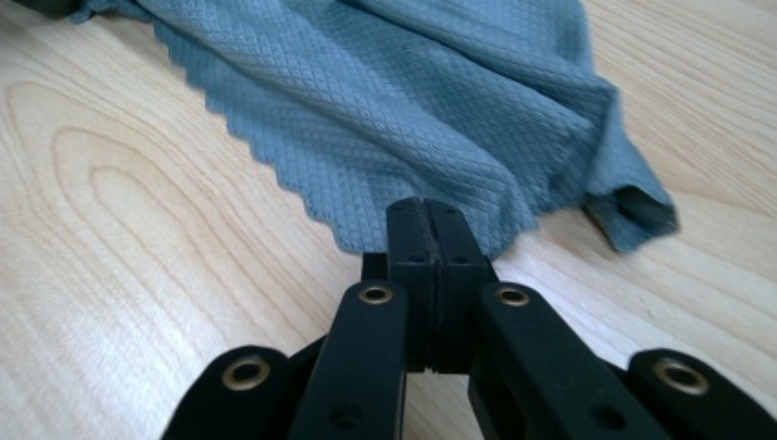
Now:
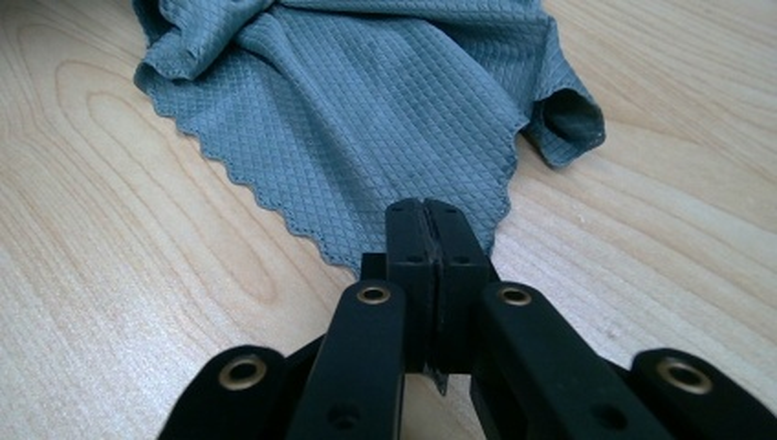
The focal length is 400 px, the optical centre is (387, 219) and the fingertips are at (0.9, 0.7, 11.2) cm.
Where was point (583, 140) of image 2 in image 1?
[651, 224]
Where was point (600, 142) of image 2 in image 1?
[671, 230]
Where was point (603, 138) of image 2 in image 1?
[676, 227]
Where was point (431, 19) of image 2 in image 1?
[475, 59]
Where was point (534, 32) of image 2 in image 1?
[592, 99]
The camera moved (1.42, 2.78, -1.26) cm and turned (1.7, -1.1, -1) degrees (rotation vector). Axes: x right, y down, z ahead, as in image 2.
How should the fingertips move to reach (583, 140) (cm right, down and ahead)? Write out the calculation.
Same point in image 1: (651, 224)
Lens distortion: small
Without the rotation = (651, 224) rotated by (-1.7, 1.1, 1) degrees = (662, 241)
Shift in y = 241 - 140 = 101 px
Pixels from centre = 241 - 219 = 22 px
Depth = (focal length * move down - pixels from centre * move ahead) / shift = (400 * 2.78 - 22 * (-1.26)) / 101 = (1112 - (-27.72)) / 101 = 1139.72 / 101 = 11.3 cm
Right of the camera = (x - centre x) * depth / focal length = (583 - 387) * 11.3 / 400 = 5.5 cm
Down from the camera = (y - centre y) * depth / focal length = (140 - 219) * 11.3 / 400 = -2.2 cm
From the fingertips = (right, down, depth) - fingertips = (5.5, -2.2, 11.3) - (0.9, 0.7, 11.2) = (4.6, -2.9, 0.1) cm
Would closing now pinch that exact spot? no
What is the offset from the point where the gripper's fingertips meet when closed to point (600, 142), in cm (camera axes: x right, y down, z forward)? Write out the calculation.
Same point in image 1: (671, 230)
Lens distortion: small
Without the rotation = (671, 230) rotated by (-1.7, 1.1, 1) degrees = (683, 247)
Shift in y = 247 - 142 = 105 px
Pixels from centre = 247 - 219 = 28 px
Depth = (focal length * move down - pixels from centre * move ahead) / shift = (400 * 2.78 - 28 * (-1.26)) / 105 = (1112 - (-35.28)) / 105 = 1147.28 / 105 = 10.9 cm
Right of the camera = (x - centre x) * depth / focal length = (600 - 387) * 10.9 / 400 = 5.8 cm
Down from the camera = (y - centre y) * depth / focal length = (142 - 219) * 10.9 / 400 = -2.1 cm
From the fingertips = (right, down, depth) - fingertips = (5.8, -2.1, 10.9) - (0.9, 0.7, 11.2) = (4.9, -2.8, -0.3) cm
Would closing now pinch that exact spot? no
